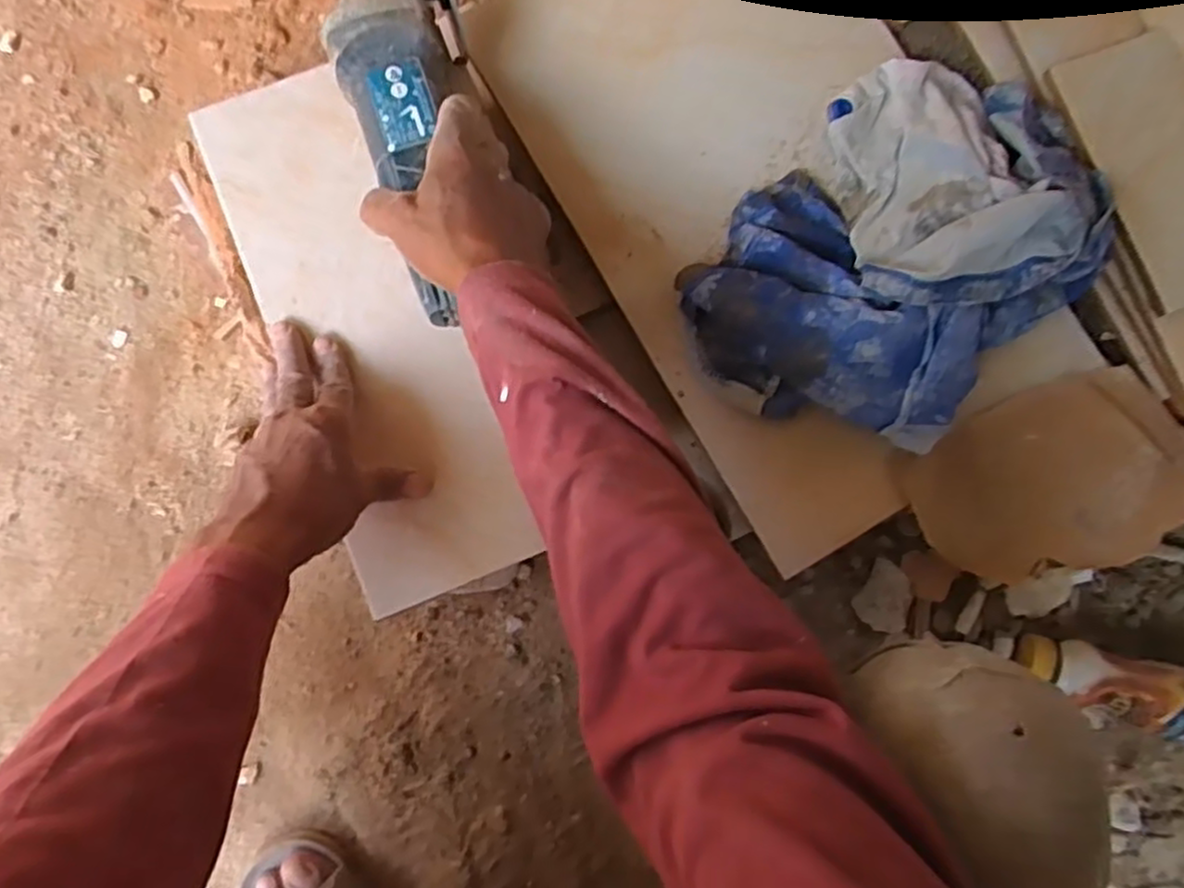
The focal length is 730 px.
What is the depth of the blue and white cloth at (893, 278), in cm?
51.1
